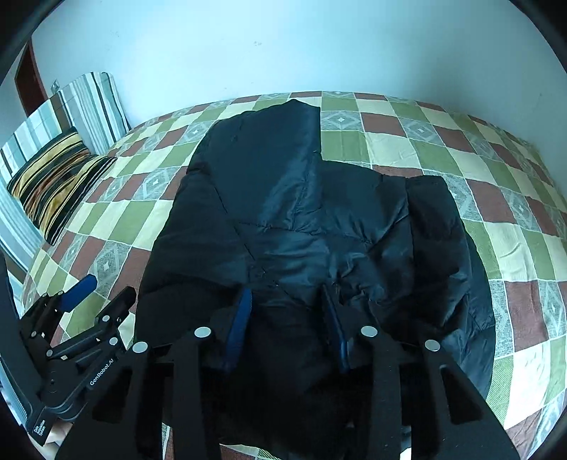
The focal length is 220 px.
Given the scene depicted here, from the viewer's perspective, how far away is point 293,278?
14.4 centimetres

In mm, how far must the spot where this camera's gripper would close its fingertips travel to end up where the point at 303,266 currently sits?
27

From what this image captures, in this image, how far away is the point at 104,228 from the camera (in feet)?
1.224

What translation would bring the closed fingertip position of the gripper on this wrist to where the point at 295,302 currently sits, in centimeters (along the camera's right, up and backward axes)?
(0.4, -0.8, -0.7)

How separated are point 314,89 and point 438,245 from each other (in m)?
0.674

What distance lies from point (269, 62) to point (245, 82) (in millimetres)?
121

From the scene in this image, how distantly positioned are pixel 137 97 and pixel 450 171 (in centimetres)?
126.4

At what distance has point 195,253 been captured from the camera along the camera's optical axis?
5.59 inches

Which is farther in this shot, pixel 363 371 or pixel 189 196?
pixel 189 196

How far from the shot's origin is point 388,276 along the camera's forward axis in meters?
0.150

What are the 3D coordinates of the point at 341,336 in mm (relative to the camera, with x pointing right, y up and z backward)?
(21, -40, -78)

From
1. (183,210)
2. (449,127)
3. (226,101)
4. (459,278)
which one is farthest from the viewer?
(226,101)

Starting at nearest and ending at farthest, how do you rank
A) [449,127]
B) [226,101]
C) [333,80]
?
1. [449,127]
2. [333,80]
3. [226,101]

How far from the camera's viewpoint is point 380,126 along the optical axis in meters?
0.429

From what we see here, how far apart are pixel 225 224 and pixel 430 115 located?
64.9 centimetres

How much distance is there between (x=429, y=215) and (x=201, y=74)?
2.888 feet

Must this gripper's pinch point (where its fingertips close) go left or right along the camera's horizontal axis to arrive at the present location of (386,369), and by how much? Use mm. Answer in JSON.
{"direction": "right", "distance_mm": 31}

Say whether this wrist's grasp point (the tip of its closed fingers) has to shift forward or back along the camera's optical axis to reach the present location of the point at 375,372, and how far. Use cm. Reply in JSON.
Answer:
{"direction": "back", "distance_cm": 7.4}

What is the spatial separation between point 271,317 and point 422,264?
121mm

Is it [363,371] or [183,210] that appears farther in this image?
[183,210]

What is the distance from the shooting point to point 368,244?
0.535ft

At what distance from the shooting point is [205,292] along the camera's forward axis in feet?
0.422

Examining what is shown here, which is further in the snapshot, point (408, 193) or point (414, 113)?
point (414, 113)

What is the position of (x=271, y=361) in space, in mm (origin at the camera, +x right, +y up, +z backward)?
(-10, -73, -110)

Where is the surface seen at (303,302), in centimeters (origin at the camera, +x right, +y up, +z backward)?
(1.0, -4.4, -13.7)

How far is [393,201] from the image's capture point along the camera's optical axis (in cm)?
17.6

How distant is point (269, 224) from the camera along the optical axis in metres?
0.161
